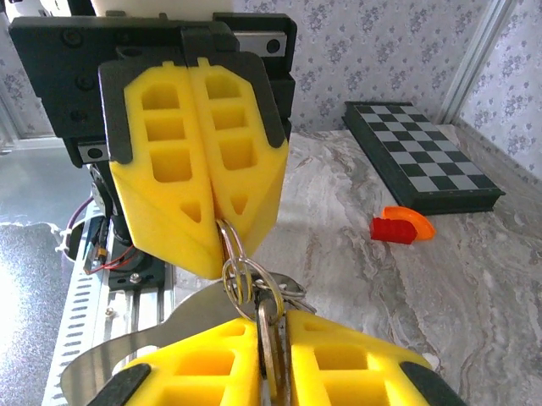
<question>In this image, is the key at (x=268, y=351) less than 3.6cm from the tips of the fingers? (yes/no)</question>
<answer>Yes.</answer>
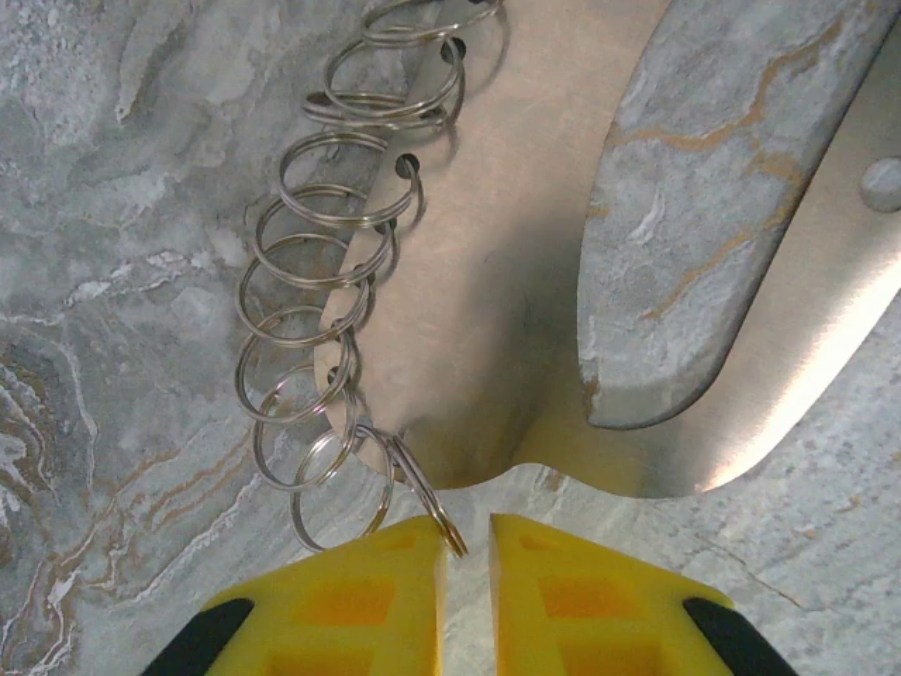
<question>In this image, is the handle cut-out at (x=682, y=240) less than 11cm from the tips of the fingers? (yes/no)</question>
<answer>Yes.</answer>
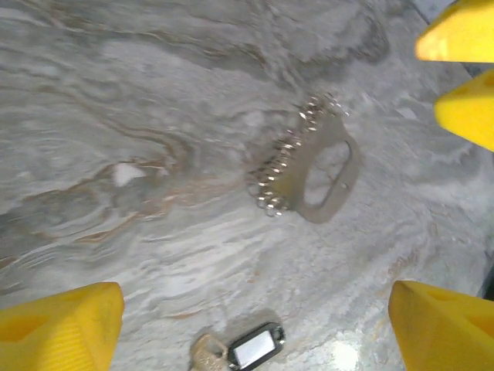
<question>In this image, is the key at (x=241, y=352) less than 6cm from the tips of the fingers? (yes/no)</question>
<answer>No.</answer>
